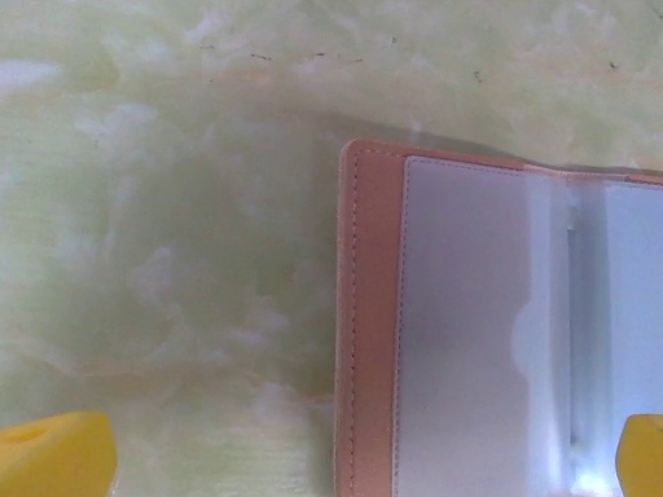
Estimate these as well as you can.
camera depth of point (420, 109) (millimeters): 153
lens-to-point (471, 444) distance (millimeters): 139
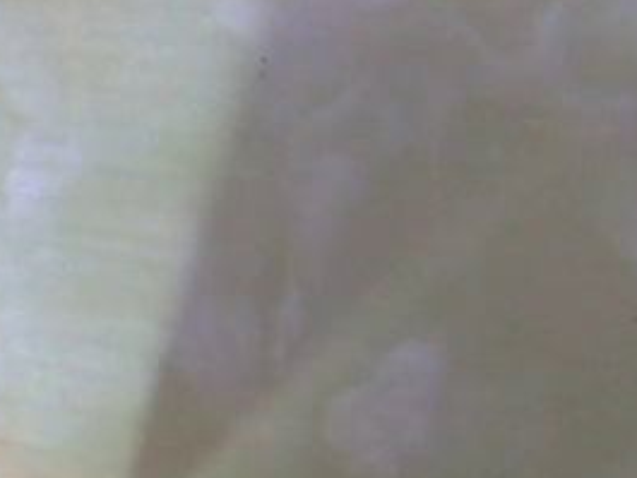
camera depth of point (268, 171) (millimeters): 97
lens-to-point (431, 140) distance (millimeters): 92
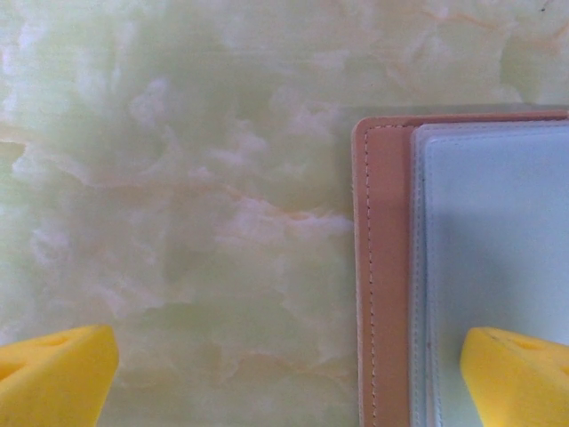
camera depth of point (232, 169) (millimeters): 104
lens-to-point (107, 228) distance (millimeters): 105
